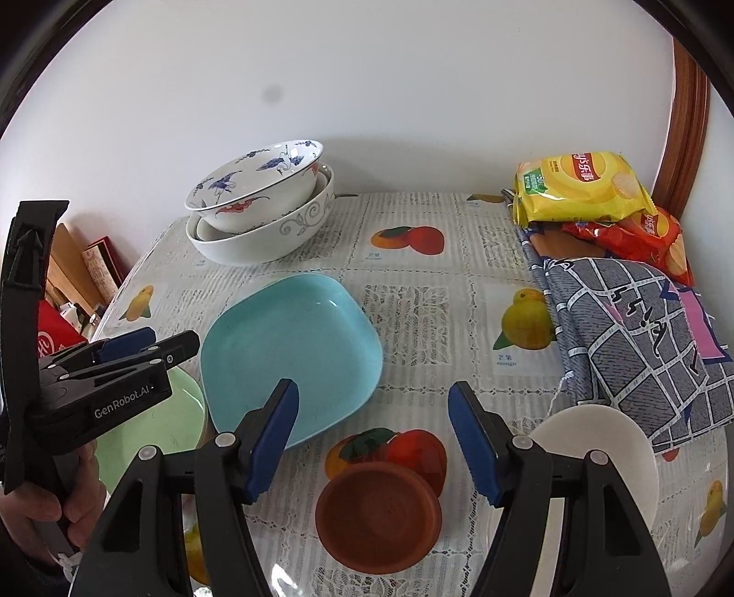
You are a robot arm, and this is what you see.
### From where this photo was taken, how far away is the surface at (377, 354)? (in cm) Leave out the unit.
19.7

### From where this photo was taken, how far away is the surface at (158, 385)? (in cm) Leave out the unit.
10.6

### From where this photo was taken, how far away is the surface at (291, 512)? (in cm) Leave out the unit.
15.6

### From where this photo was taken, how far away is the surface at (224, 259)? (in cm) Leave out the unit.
27.7

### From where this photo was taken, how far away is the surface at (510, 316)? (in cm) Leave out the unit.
23.4

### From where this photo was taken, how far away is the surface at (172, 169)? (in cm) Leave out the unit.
38.1

